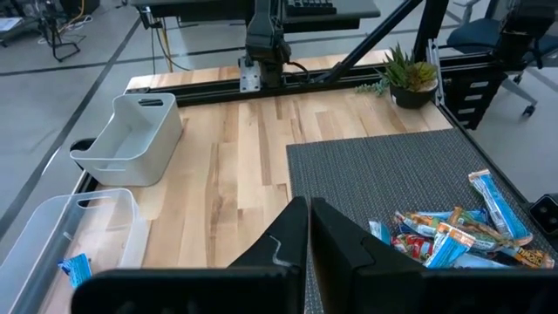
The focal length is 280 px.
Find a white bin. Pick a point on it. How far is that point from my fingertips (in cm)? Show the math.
Where the fingertips would meet: at (307, 209), depth ~ 11.0 cm
White bin: at (125, 160), depth ~ 46.6 cm
Ahead = object depth - fingertip depth = 46.6 - 11.0 = 35.6 cm
Right of the fingertips ~ -26.9 cm
Down from the fingertips ~ -1.9 cm
Straight-line distance = sqrt(ahead**2 + right**2 + down**2) = sqrt(35.6**2 + (-26.9)**2 + (-1.9)**2) = 44.7 cm
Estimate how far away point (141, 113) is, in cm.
63.2
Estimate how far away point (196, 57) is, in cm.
271.5
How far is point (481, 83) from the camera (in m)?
0.724
